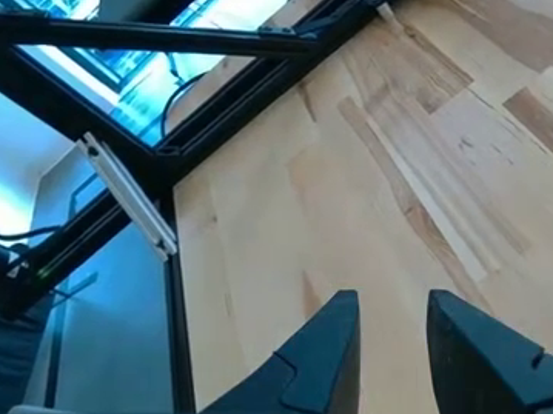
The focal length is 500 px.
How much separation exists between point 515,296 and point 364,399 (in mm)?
110

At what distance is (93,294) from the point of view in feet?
7.899

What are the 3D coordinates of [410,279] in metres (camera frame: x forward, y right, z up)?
(0.321, 0.089, -0.048)

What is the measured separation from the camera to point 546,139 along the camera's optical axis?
308mm

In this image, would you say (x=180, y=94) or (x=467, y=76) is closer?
(x=467, y=76)

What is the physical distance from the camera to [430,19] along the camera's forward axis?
1.514 ft

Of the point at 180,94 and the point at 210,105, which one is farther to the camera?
the point at 180,94

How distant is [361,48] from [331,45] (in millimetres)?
40

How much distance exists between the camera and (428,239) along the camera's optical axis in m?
0.329

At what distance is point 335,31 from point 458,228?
0.300 metres

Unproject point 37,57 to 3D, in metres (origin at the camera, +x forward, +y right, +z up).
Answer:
(0.517, -0.224, 0.142)

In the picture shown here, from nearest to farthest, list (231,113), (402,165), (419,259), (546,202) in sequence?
(546,202) → (419,259) → (402,165) → (231,113)

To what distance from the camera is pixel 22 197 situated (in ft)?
11.686

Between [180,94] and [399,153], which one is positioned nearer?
[399,153]

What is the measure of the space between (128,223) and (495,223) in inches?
17.93

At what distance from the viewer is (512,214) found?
0.971ft

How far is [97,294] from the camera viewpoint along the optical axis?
93.44 inches

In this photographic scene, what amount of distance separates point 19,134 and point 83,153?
11.120 ft

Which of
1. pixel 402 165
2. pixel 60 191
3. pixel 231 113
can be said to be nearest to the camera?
pixel 402 165

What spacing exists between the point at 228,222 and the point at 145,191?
0.151 metres

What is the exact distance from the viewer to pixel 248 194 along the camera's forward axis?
50.0 centimetres

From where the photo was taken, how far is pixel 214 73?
689mm

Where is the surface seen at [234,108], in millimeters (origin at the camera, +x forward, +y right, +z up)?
(582, -44, 111)
